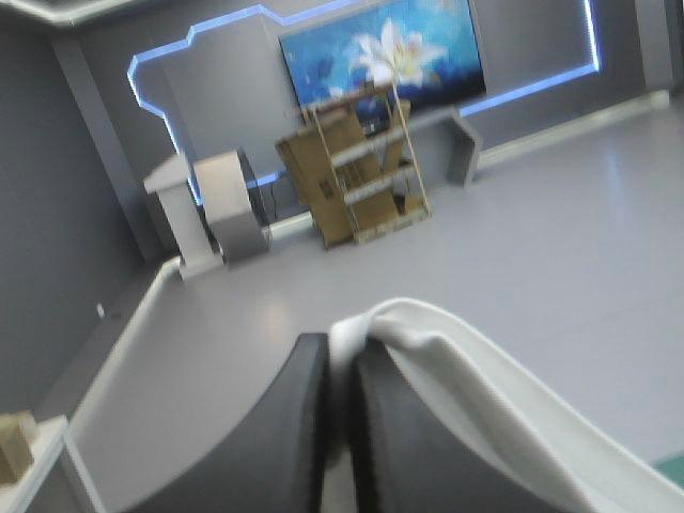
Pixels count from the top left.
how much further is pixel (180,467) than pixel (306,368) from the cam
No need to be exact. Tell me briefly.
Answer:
About 7 feet.
